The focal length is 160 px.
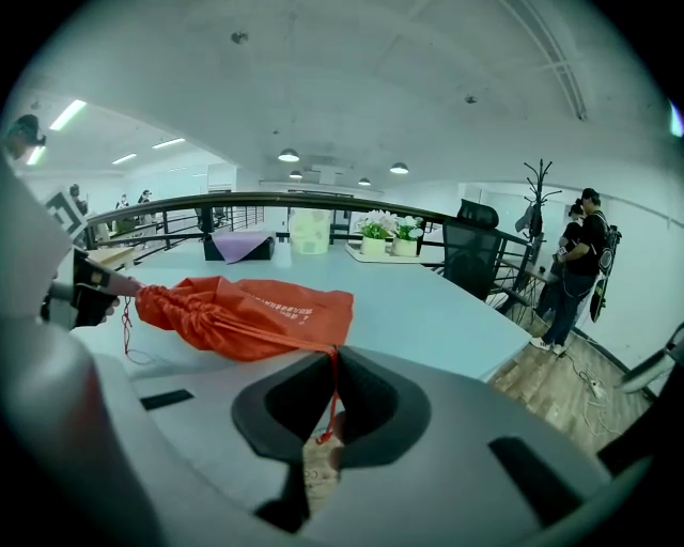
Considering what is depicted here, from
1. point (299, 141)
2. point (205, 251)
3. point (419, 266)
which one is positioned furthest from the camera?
point (299, 141)

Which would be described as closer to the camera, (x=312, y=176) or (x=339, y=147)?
(x=339, y=147)

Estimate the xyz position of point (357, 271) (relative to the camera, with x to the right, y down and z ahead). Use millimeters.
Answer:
(57, 8, 527)

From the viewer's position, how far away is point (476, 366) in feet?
0.611

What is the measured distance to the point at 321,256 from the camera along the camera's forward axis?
2.091 ft

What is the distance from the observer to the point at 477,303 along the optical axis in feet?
1.241

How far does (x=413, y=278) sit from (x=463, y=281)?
0.760 metres

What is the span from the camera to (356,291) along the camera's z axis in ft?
1.330

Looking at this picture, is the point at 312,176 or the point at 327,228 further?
the point at 312,176

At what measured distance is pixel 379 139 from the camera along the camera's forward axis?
3.720 metres

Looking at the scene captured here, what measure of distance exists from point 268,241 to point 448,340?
22.53 inches

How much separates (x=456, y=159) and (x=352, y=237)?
4152 mm

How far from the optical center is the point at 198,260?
48.5 centimetres

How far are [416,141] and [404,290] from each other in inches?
198.43

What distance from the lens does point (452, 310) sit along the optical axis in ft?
1.131

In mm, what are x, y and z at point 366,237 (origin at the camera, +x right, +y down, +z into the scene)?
(108, -132, 659)

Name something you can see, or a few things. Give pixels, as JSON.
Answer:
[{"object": "bag", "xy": [243, 312]}]

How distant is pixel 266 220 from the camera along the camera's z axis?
6062 mm
